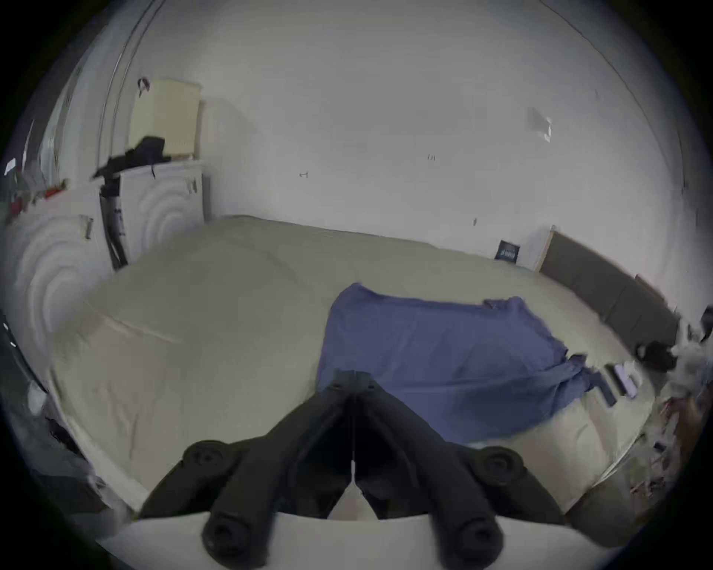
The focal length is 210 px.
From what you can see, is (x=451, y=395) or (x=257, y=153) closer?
(x=451, y=395)

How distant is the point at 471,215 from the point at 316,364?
115.0 centimetres

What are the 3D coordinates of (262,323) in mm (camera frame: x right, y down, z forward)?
(-179, 71, 371)

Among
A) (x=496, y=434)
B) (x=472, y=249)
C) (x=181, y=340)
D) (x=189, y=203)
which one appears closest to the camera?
(x=496, y=434)

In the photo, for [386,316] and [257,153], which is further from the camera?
[257,153]

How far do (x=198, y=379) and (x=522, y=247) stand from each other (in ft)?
5.377

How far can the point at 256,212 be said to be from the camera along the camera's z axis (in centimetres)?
109.2

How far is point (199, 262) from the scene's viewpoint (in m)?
0.522

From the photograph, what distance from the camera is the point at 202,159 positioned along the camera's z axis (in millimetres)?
919

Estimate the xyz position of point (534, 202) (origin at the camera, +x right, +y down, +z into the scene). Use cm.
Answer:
(112.8, -52.9, 95.7)

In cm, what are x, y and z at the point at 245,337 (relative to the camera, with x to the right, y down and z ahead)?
(-19.7, 9.2, 33.3)

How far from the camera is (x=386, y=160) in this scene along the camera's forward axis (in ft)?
3.092

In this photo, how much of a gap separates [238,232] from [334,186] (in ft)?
1.757

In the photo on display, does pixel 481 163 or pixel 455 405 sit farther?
pixel 481 163

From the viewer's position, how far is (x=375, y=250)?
0.831 metres

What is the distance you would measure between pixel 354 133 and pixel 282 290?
0.888 meters

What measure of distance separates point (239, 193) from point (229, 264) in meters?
0.761

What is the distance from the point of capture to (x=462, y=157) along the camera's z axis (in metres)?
0.900

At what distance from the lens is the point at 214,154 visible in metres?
0.916

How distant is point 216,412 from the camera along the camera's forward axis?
0.206m

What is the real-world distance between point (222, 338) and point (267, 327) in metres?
0.086

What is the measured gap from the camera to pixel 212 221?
898mm

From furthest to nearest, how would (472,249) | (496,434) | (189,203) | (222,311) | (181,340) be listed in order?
(472,249), (189,203), (222,311), (181,340), (496,434)
